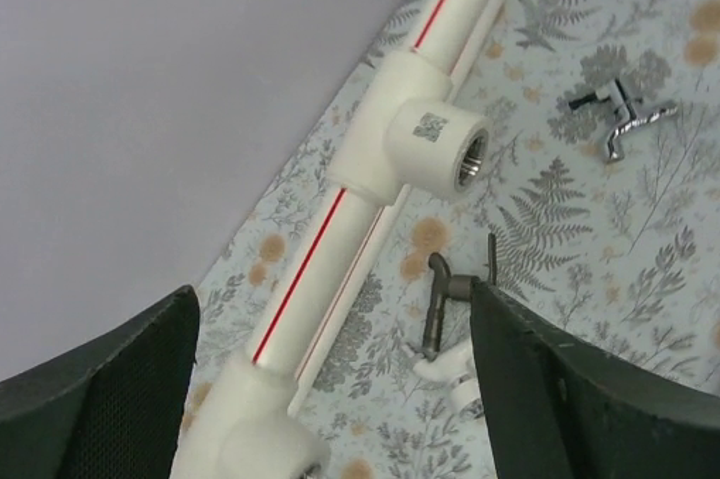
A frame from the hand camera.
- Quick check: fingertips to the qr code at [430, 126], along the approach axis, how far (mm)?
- approximately 88 mm
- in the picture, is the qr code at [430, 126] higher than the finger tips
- yes
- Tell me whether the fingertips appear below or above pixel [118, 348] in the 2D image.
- above
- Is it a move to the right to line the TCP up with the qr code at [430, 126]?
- yes
